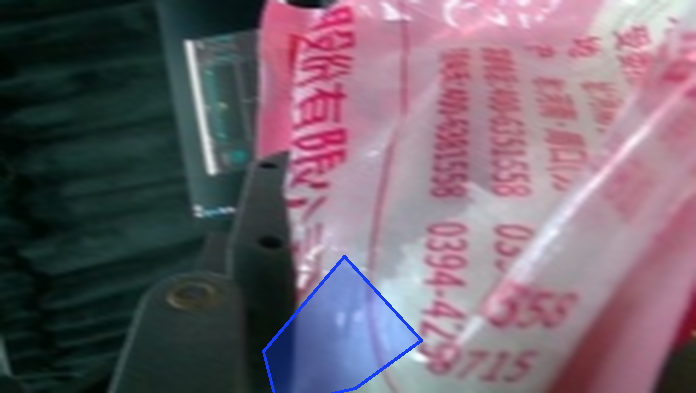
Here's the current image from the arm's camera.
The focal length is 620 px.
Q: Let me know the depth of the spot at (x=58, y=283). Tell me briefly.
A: About 3.33 metres.
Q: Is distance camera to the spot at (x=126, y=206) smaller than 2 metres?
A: no
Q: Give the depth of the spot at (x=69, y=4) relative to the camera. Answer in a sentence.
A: Its depth is about 3.06 metres.
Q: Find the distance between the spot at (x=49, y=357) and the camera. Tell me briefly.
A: 3.41 metres, roughly.
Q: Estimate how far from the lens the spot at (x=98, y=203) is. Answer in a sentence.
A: The depth is 3.24 metres.
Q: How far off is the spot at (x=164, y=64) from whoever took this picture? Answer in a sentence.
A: It's about 3.01 metres away.
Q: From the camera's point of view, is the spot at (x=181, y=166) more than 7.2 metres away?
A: no
